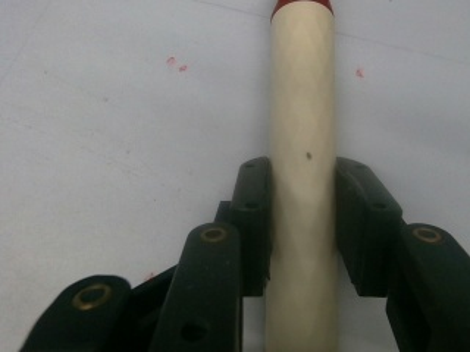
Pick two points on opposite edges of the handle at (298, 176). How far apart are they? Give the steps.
Actual span ≈ 1.7 cm
Endpoints: (273, 176), (334, 176)
Apparent span = 334 - 273 = 61 px
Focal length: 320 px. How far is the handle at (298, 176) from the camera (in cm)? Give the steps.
Depth = focal length * actual span / apparent span = 320 * 1.7 / 61 = 8.9 cm
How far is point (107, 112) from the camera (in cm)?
12.2
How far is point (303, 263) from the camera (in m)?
0.082
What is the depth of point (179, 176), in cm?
11.5
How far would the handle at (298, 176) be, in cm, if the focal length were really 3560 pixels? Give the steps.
Depth = focal length * actual span / apparent span = 3560 * 1.7 / 61 = 99.2 cm
